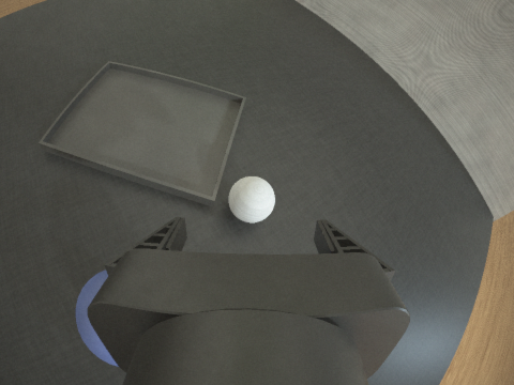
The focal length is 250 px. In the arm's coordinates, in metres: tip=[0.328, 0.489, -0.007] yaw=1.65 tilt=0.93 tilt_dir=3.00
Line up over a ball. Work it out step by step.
Ball: at (252, 199)
Spot straight below the gripper: (222, 261)
Offset right in the image ≈ 0.013 m
Offset up in the image ≈ 0.042 m
Image right, in the arm's axes = (cos(yaw), sin(yaw)) = (cos(1.65), sin(1.65)) = (-0.079, 0.997)
Image up, in the arm's axes = (-sin(yaw), cos(yaw)) = (-0.997, -0.079)
Move = offset right × image right + offset up × image up = 0.013 × (-0.079, 0.997) + 0.042 × (-0.997, -0.079) = (-0.043, 0.010) m
Goal = tip + move = (0.328, 0.489) + (-0.043, 0.010) = (0.285, 0.499) m
Length of the move = √((-0.043)² + 0.010²) = 0.044 m
Lined up to begin with (within 0.02 m)? 0.044 ≥ 0.02, so no
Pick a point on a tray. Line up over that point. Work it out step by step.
Tray: at (150, 129)
Spot straight below the gripper: (222, 261)
Offset right in the image ≈ -0.086 m
Offset up in the image ≈ 0.122 m
Image right, in the arm's axes = (cos(yaw), sin(yaw)) = (cos(1.65), sin(1.65)) = (-0.079, 0.997)
Image up, in the arm's axes = (-sin(yaw), cos(yaw)) = (-0.997, -0.079)
Move = offset right × image right + offset up × image up = -0.086 × (-0.079, 0.997) + 0.122 × (-0.997, -0.079) = (-0.115, -0.095) m
Goal = tip + move = (0.328, 0.489) + (-0.115, -0.095) = (0.213, 0.394) m
Length of the move = √((-0.115)² + (-0.095)²) = 0.149 m
Lined up to begin with (within 0.02 m)? 0.149 ≥ 0.02, so no
